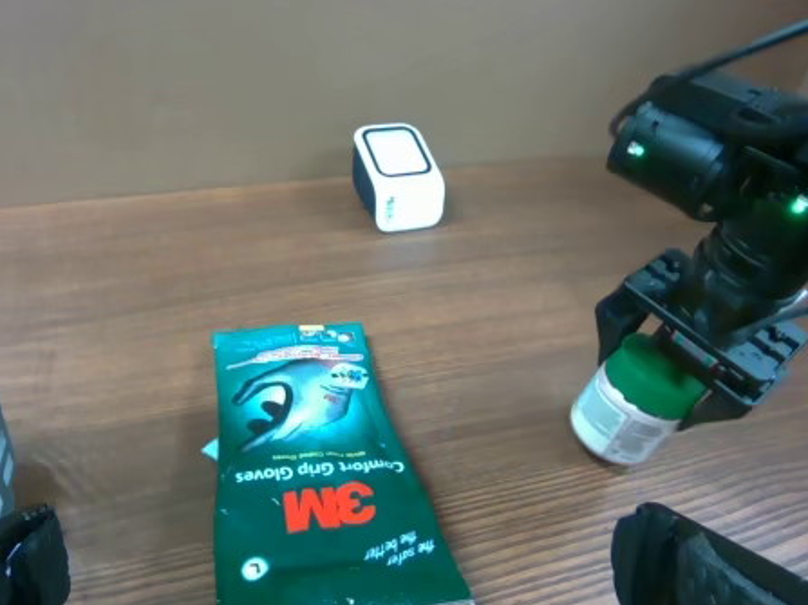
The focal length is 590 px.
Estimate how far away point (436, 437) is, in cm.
47.7
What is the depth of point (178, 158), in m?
0.727
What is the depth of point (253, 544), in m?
0.338
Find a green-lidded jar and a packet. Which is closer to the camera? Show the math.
Green-lidded jar: at (642, 394), depth ≈ 39.7 cm
Packet: at (333, 557), depth ≈ 33.6 cm
Compare the depths: 33.6 < 39.7
Closer to the camera: packet
